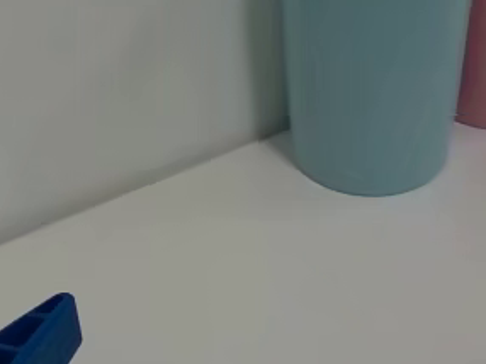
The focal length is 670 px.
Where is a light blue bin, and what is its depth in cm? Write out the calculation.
Location: (379, 38)
Endpoints: (284, 42), (464, 42)
Size in pixels = 464 − 284 = 180 px
Real size ≈ 14.5 cm
Distance from the camera = focal length × real size ÷ size in pixels = 670 × 14.5 ÷ 180 = 54.0 cm
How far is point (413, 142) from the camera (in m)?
0.554
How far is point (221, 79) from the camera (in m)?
0.594
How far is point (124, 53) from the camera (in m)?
0.529
